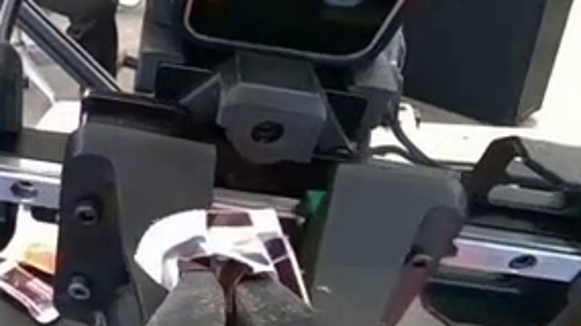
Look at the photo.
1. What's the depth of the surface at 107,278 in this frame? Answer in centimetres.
Approx. 14.5 cm.
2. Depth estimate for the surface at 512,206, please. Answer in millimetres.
Approx. 174 mm.
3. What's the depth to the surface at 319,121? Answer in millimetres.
Approx. 140 mm.
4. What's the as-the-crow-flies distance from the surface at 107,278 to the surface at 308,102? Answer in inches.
Approx. 2.3 in.
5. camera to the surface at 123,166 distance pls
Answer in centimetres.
Approx. 13.4 cm.
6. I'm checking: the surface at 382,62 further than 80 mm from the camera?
Yes.
